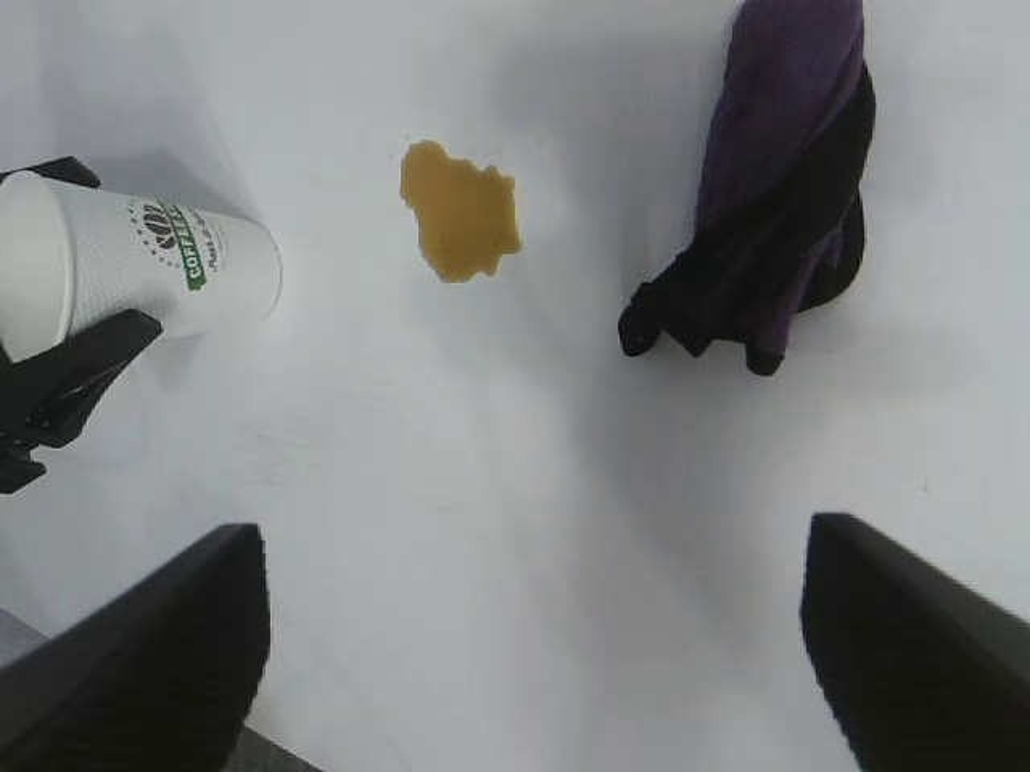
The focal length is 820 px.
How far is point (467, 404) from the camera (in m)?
0.366
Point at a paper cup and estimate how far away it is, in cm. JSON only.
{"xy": [87, 253], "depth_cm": 33.5}
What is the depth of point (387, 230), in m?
0.385
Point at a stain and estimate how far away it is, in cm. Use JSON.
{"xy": [462, 205], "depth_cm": 35.9}
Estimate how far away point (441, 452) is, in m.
0.377
